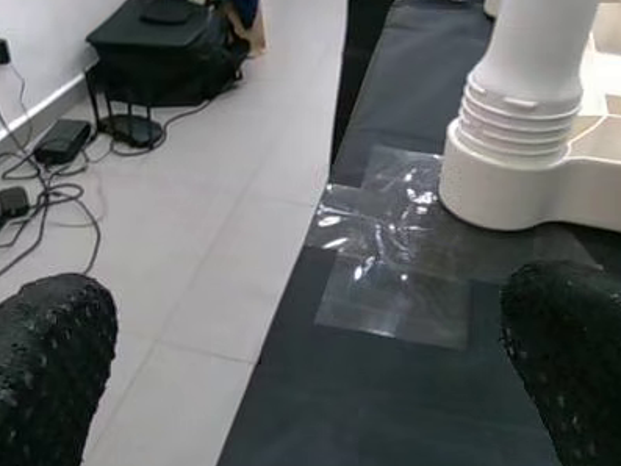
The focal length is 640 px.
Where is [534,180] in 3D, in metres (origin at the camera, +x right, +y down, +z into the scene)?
(0.097, -0.023, 0.285)

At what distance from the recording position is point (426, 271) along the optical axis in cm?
27.4

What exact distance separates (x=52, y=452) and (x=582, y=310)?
0.066 m

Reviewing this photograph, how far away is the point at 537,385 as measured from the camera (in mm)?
92

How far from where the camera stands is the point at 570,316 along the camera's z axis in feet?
0.272

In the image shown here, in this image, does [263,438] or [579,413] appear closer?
[579,413]

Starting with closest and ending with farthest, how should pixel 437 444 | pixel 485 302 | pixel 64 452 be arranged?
pixel 64 452 < pixel 437 444 < pixel 485 302

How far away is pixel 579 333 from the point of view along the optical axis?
0.267 feet

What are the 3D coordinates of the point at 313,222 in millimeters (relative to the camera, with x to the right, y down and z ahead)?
(1, -5, 305)

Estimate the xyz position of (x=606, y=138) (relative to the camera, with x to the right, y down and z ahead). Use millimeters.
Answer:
(147, -47, 328)

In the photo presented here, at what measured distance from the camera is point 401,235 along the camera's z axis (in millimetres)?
296

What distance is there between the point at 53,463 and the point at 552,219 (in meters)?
0.277

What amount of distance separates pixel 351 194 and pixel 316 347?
110mm

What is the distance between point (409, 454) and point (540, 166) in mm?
147

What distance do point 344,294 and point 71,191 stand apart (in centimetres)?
138.7

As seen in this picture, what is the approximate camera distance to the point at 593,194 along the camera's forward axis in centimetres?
29.4

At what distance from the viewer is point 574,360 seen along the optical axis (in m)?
0.083

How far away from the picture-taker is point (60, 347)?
0.251 feet

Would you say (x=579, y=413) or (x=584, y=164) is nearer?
(x=579, y=413)

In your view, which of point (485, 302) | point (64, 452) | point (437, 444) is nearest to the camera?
point (64, 452)

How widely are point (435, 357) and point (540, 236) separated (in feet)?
0.333

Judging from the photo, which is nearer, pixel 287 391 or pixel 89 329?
pixel 89 329

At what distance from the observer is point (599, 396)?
79 millimetres
